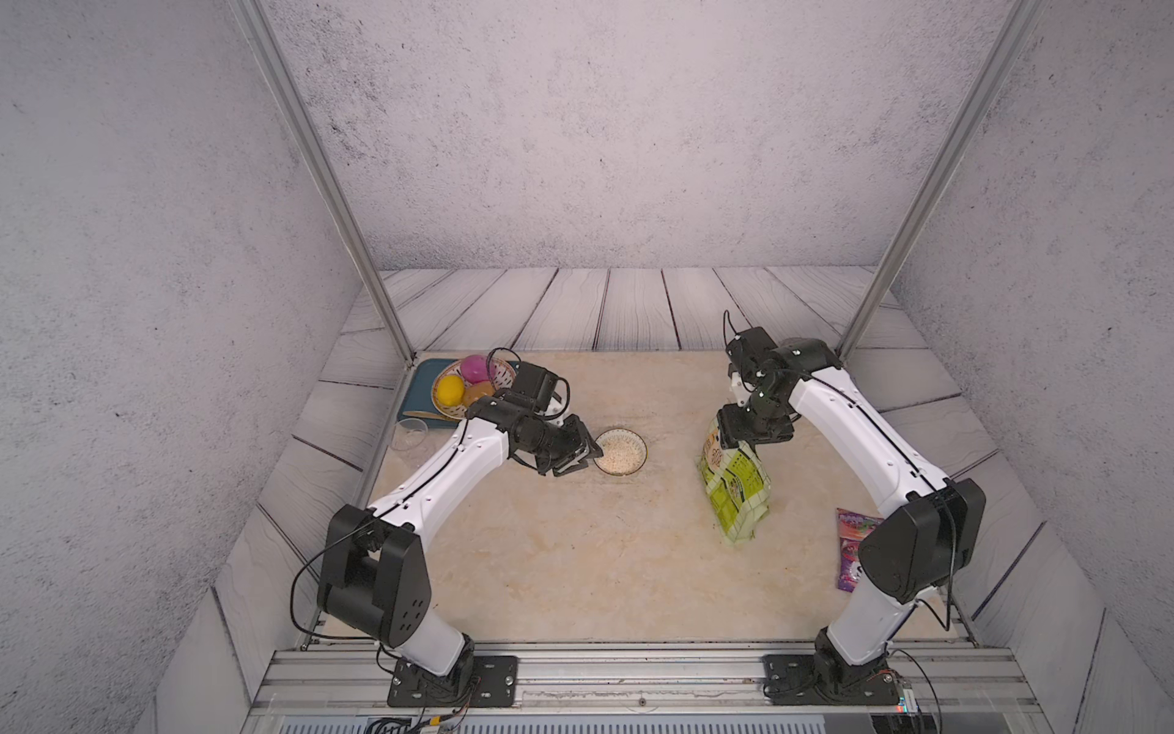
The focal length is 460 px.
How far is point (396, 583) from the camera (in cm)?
43.1
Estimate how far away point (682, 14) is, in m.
0.728
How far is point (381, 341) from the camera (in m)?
1.149
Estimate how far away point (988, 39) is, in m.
0.750
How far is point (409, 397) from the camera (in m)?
1.134
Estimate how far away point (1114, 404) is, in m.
0.612
